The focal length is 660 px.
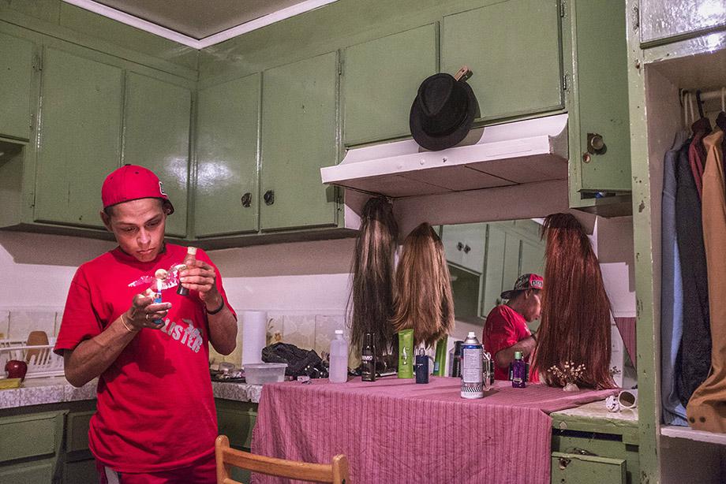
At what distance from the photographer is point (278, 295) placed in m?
3.77

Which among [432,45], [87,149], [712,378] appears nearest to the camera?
[712,378]

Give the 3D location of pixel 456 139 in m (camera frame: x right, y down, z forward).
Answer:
(0.37, -0.41, 2.62)

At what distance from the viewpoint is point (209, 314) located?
7.53ft

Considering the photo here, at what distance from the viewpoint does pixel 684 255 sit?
1.88m

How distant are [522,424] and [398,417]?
1.53ft

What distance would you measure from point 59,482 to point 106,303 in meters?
1.17

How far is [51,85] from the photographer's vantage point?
3283 mm

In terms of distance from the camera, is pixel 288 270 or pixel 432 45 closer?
pixel 432 45

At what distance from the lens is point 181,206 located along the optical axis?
3.77 metres

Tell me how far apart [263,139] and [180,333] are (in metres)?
1.48

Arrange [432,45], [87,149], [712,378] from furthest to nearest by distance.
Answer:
[87,149]
[432,45]
[712,378]

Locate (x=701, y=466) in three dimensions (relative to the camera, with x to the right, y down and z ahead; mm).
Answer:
(1092, 723, 2123)

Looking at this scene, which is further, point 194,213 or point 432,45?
point 194,213

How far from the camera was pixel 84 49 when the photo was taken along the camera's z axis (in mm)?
3416

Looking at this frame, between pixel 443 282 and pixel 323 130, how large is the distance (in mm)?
932

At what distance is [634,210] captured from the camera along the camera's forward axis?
190cm

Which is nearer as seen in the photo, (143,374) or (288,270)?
(143,374)

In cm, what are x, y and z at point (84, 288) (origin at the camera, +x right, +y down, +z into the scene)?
(-93, 15, 220)

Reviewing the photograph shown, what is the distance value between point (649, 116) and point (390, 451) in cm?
138

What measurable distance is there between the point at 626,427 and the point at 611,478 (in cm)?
15

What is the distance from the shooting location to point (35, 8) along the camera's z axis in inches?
130

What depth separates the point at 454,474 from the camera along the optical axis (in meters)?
2.15
